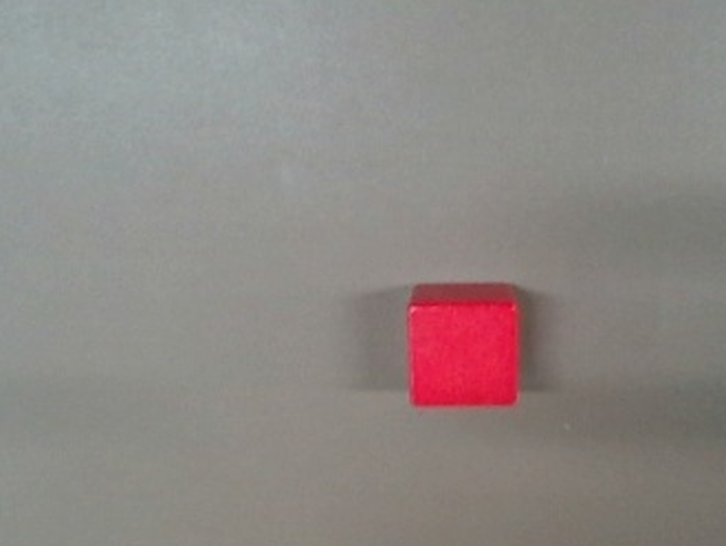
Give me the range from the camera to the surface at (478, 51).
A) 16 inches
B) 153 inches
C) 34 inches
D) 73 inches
A) 16 inches
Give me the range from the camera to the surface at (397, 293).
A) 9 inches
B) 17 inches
B) 17 inches
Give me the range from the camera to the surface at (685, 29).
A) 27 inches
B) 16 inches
B) 16 inches
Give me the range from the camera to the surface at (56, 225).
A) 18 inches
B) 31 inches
A) 18 inches
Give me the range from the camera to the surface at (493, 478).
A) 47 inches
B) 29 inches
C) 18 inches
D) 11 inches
C) 18 inches
